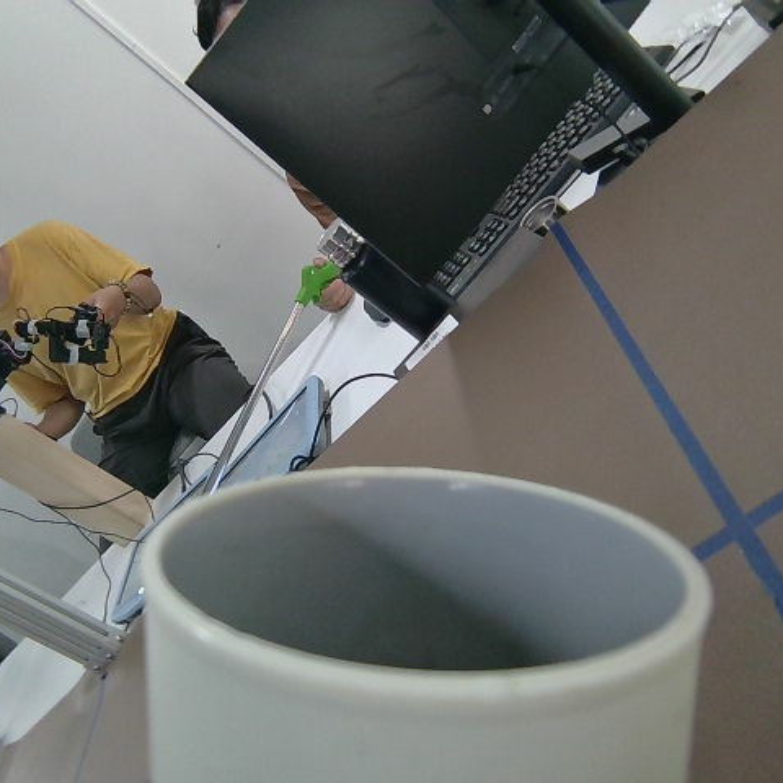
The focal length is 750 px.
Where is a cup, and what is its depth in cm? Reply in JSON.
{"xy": [358, 623], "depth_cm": 15.7}
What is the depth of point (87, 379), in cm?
203.4
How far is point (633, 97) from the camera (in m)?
0.72
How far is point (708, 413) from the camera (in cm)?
43.2
